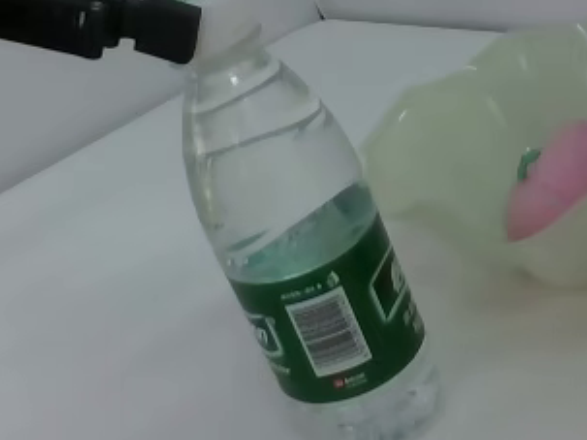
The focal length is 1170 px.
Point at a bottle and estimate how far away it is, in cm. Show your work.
Pixel: (293, 225)
Opposite edges: (213, 247), (366, 186)
Size in pixels = sqrt((366 - 213)**2 + (247 - 186)**2) = 165 px
Physical size ~ 5.7 cm
Distance = focal length * physical size / size in pixels = 1170 * 5.7 / 165 = 40.4 cm
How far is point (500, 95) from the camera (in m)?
0.589
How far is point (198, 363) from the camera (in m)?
0.536
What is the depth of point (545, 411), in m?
0.415
